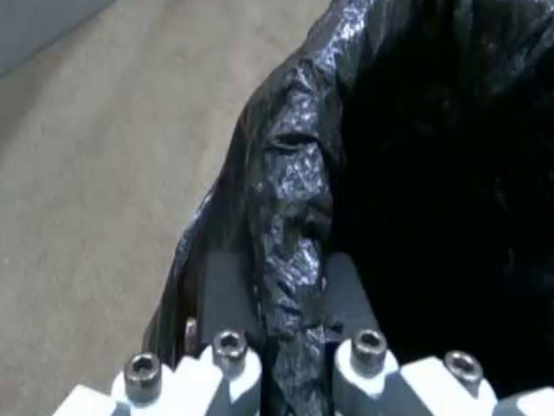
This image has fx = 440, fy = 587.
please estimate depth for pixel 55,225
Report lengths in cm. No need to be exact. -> 60 centimeters
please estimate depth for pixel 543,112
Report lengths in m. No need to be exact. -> 0.20 meters
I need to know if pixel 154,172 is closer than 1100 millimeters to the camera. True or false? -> True
